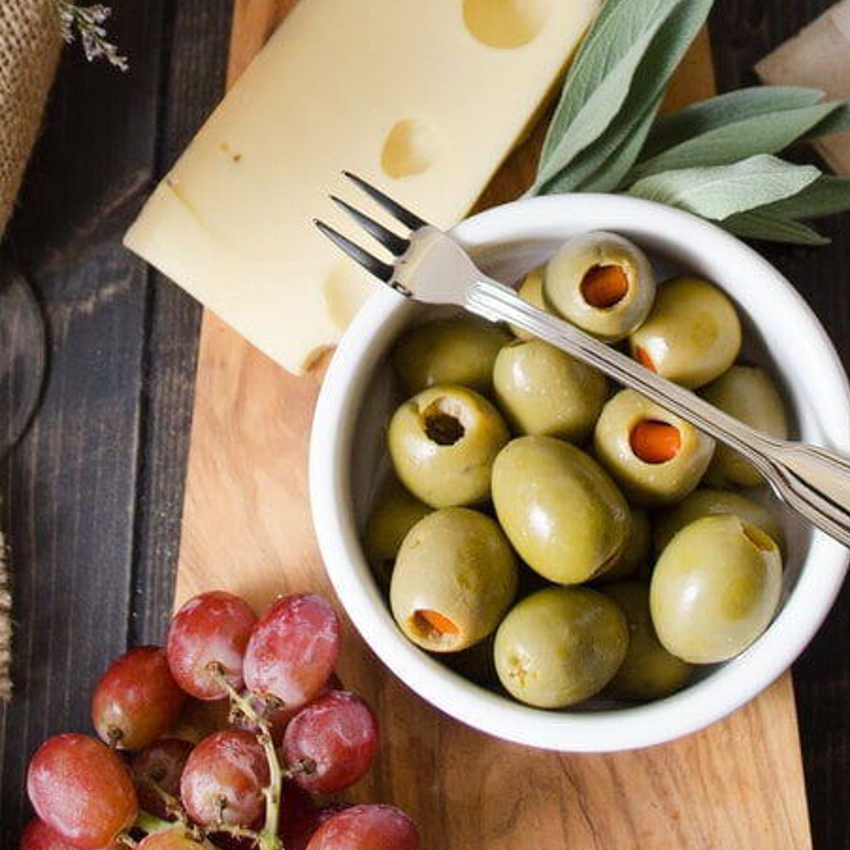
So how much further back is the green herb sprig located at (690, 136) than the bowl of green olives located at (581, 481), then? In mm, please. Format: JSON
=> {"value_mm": 63}
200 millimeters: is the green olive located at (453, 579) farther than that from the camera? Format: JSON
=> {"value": true}
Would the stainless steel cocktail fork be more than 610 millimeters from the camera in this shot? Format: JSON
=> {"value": false}
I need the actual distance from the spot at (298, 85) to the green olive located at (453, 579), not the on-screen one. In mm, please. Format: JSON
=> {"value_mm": 138}
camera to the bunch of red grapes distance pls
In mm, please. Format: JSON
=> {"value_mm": 433}
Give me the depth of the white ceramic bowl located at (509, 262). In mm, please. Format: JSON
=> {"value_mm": 457}
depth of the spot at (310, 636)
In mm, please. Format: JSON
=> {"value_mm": 447}
